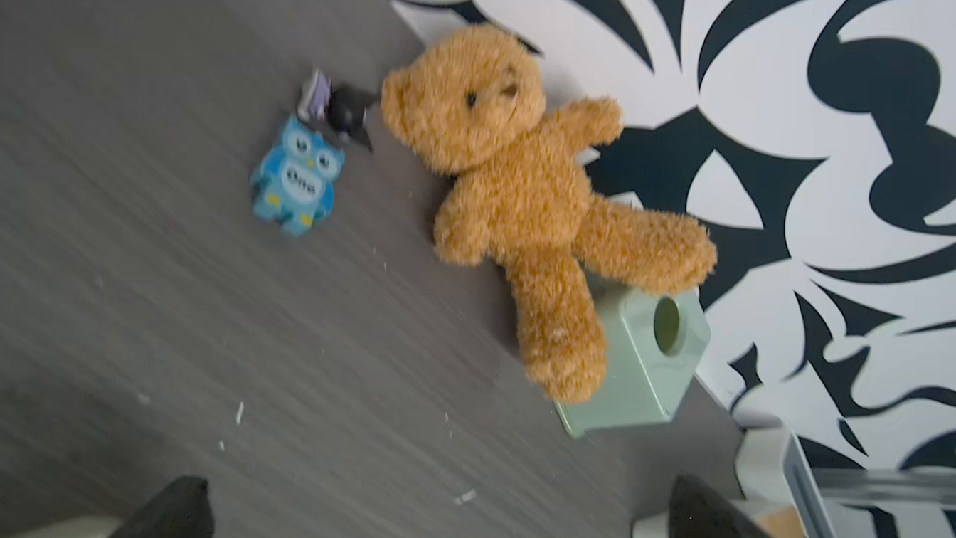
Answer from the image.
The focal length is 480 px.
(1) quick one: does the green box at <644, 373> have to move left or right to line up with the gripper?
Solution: left
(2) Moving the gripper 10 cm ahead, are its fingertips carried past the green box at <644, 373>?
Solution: No
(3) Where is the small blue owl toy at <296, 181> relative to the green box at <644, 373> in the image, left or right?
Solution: left
